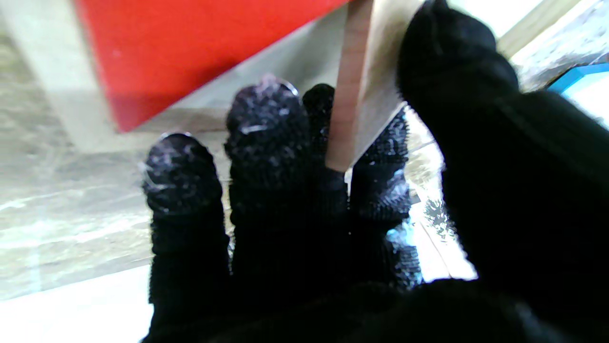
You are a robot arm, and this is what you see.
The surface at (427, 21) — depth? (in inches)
2.4 in
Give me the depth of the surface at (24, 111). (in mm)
76 mm
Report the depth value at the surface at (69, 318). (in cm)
25.7 cm
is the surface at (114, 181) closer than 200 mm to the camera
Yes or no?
Yes
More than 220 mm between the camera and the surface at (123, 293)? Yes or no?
Yes
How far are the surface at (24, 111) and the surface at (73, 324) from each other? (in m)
0.289 m
